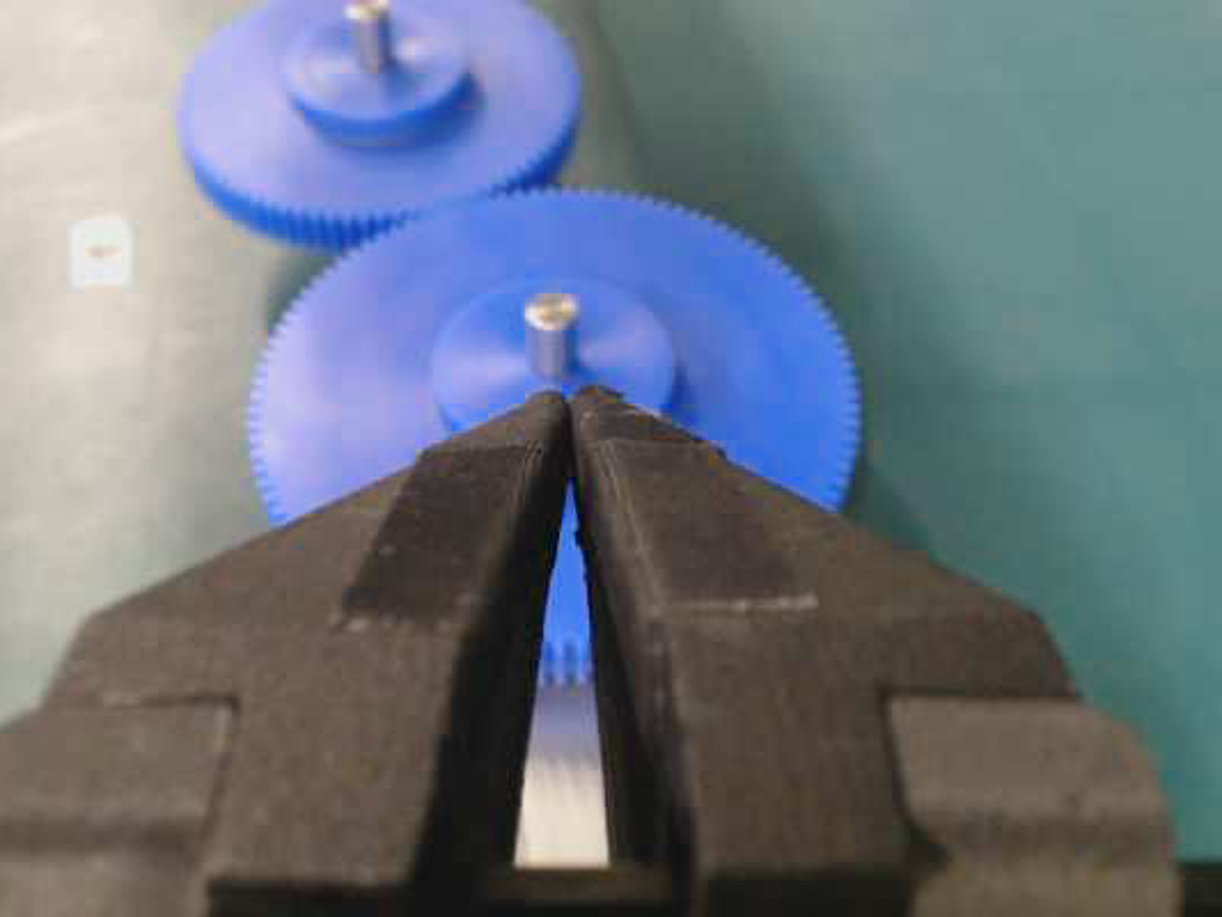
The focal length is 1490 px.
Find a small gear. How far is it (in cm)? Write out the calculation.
Pixel: (356, 108)
Edges: (188, 162), (566, 43)
Size in pixels = sqrt((566 - 188)^2 + (162 - 43)^2) = 396 px
True size ≈ 12.0 cm
Depth = focal length * true size / size in pixels = 1490 * 12.0 / 396 = 45.2 cm
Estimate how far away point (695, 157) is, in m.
0.51
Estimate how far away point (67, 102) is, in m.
0.53
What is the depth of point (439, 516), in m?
0.11
